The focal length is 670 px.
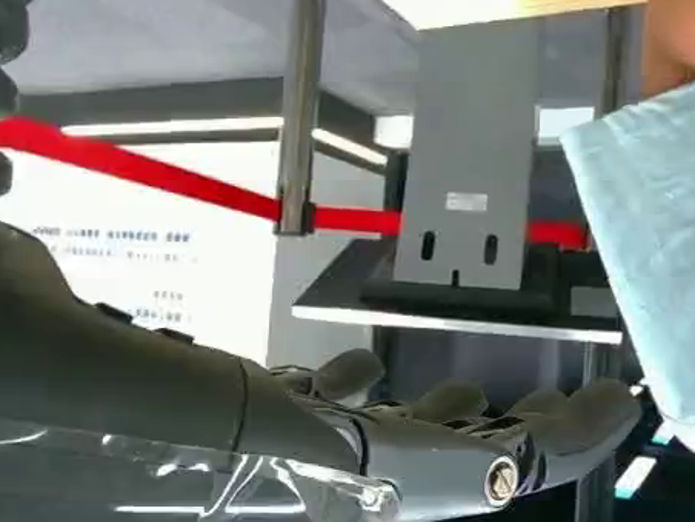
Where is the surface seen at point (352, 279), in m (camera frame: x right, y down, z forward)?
(0.013, 0.030, 1.119)

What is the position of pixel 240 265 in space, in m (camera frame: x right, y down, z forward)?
(-0.471, 0.018, 3.162)

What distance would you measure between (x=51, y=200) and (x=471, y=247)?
10.813 feet

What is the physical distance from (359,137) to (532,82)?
8.666 ft

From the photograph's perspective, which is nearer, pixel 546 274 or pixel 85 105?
pixel 546 274

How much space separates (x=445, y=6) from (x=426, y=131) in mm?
526

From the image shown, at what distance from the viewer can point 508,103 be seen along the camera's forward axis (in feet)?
3.409

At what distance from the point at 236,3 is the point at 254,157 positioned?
3.091ft

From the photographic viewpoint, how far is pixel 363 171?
3.742 meters

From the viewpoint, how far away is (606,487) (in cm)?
313.1

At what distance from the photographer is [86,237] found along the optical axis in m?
3.640

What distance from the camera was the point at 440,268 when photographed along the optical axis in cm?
102.6

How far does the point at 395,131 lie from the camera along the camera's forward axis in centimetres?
370.4

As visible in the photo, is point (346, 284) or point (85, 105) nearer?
point (346, 284)

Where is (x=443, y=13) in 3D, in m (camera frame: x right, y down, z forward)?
(0.083, -0.214, 0.562)

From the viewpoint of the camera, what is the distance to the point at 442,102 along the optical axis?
1072mm

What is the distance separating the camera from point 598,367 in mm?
3048

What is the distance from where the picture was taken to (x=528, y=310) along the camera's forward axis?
97.5cm

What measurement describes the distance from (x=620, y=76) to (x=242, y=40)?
1791 mm

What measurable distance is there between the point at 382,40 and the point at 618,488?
2.405 metres
